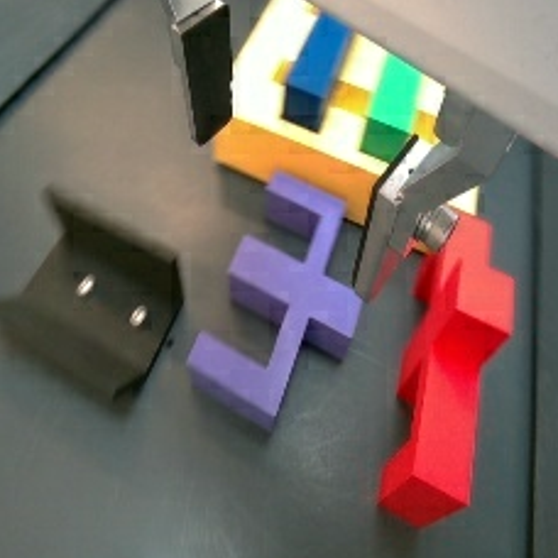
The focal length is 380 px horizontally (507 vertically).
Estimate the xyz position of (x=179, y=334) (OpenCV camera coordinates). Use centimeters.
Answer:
(-7.9, 3.3, 30.2)

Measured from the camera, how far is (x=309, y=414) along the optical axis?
0.284 metres

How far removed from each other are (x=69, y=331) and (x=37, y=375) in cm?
3.4

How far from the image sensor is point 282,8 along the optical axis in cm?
41.4

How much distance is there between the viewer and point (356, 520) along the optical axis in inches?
10.10

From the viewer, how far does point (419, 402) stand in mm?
230

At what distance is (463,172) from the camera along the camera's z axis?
0.314ft

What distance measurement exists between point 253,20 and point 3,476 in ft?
1.507

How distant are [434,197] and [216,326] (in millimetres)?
228

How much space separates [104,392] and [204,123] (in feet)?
0.495

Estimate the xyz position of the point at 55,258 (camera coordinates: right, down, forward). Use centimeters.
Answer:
(-19.0, -1.3, 31.4)

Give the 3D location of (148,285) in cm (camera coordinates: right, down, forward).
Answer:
(-10.8, 0.4, 31.0)

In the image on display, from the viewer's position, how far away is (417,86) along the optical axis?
32.5 centimetres

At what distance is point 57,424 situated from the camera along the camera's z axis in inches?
10.45

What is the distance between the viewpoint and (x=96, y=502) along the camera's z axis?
0.247 metres

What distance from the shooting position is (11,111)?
1.289 feet

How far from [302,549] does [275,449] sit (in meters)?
0.050

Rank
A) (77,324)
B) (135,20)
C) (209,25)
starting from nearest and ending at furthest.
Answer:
(209,25) < (77,324) < (135,20)

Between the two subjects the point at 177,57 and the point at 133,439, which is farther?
the point at 133,439

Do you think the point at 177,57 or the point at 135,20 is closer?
the point at 177,57

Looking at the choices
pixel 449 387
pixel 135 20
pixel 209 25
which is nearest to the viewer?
pixel 209 25

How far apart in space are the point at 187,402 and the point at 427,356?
16.8 cm
